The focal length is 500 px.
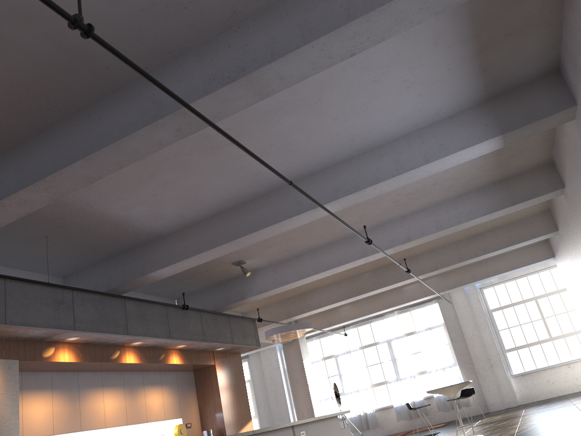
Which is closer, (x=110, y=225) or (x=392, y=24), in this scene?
(x=392, y=24)

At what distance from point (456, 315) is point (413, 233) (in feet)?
28.0

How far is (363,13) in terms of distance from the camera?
3675 mm

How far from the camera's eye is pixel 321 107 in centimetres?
548

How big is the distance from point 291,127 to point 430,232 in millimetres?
4220

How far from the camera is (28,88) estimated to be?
4255mm

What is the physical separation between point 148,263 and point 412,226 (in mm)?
4603

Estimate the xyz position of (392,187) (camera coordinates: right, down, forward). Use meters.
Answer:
(1.06, -0.55, 6.65)

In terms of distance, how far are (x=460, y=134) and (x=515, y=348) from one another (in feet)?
39.0

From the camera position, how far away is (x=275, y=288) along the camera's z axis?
9.97 m

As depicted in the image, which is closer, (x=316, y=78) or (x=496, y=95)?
(x=316, y=78)

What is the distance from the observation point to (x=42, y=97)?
4.40 metres

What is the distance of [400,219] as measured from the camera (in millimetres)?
9286

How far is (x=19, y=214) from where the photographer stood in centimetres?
514

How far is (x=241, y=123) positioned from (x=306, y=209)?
175 cm

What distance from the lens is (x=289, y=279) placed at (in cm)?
989

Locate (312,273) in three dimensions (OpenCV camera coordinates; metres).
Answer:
(0.02, 0.87, 9.72)

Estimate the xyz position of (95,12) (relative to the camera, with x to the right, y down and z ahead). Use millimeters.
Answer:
(-1605, -1602, 3715)

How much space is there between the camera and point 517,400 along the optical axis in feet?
50.7

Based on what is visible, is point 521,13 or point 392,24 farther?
point 521,13

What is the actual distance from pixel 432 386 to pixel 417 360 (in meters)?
1.01

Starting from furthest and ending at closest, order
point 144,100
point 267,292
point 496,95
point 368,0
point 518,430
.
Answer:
point 267,292, point 518,430, point 496,95, point 144,100, point 368,0

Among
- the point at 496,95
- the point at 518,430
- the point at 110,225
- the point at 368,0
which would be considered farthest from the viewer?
the point at 518,430
